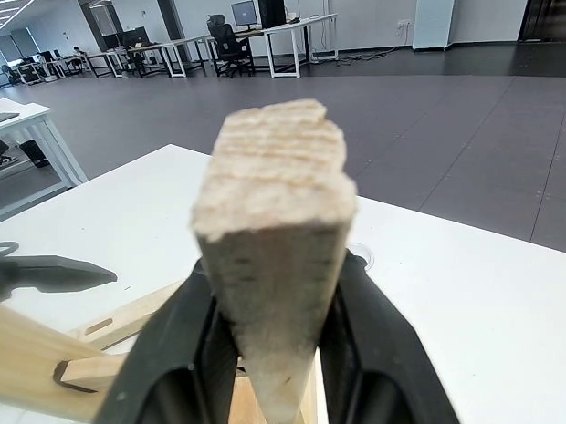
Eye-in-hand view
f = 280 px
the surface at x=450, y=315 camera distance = 27.4 centimetres.
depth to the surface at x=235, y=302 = 6.0 centimetres.
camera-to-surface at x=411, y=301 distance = 29.2 centimetres.
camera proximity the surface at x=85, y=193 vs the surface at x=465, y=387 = The surface at x=465, y=387.
